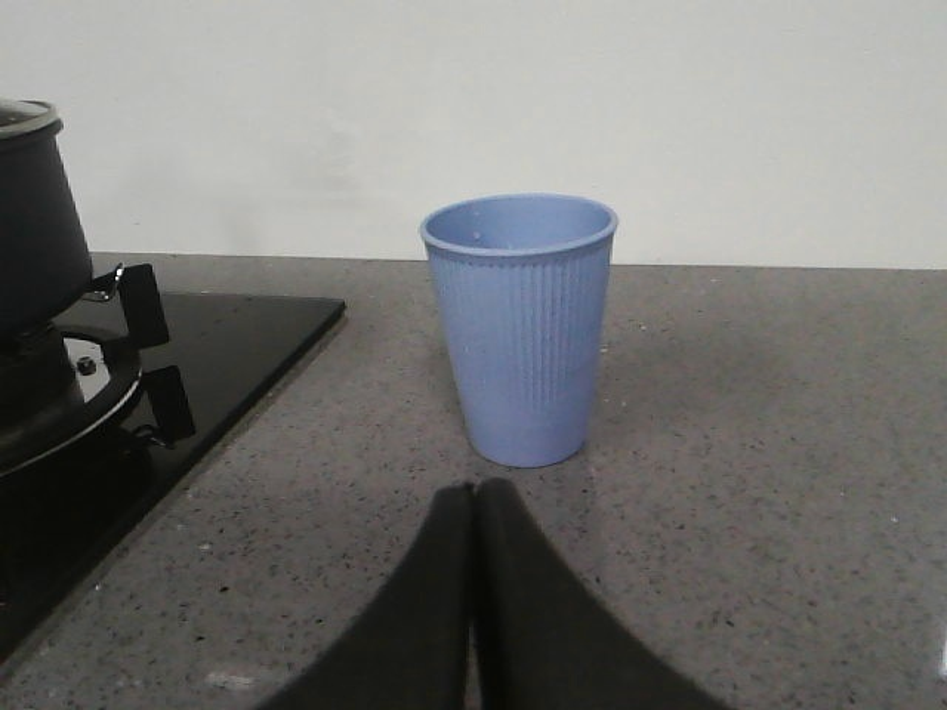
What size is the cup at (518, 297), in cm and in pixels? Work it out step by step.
Physical span ≈ 12.2 cm
Edge pixels: (518, 194), (518, 466)
Apparent span = 466 - 194 = 272 px
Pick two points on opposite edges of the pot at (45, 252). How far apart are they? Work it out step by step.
Physical span ≈ 10.3 cm
Edge pixels: (45, 104), (45, 321)
Apparent span = 321 - 104 = 217 px
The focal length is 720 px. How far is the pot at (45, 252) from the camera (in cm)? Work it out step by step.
Distance = focal length · physical span / apparent span = 720 · 10.3 / 217 = 34.2 cm
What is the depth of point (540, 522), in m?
0.286
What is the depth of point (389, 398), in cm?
38.5
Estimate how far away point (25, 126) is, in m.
0.318
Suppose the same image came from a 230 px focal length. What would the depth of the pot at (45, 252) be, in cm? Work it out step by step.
Distance = focal length · physical span / apparent span = 230 · 10.3 / 217 = 10.9 cm
